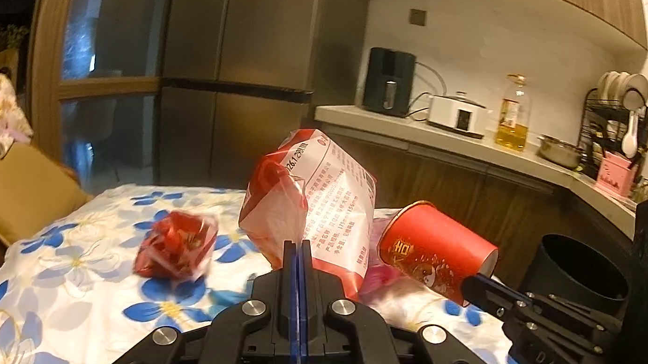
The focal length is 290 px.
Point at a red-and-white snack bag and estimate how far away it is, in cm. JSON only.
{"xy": [308, 190], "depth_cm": 15.1}
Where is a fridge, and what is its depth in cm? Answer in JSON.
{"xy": [264, 42], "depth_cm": 89.5}
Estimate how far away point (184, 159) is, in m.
1.185
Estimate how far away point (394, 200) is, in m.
0.985
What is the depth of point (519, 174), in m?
0.770
